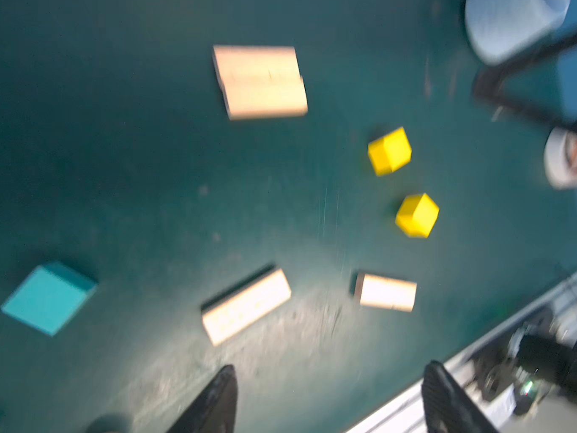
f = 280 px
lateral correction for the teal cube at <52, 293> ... left
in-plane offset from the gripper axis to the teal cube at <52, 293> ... left 176 mm, down 36 mm
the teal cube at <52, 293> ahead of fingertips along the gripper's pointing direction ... 82 mm
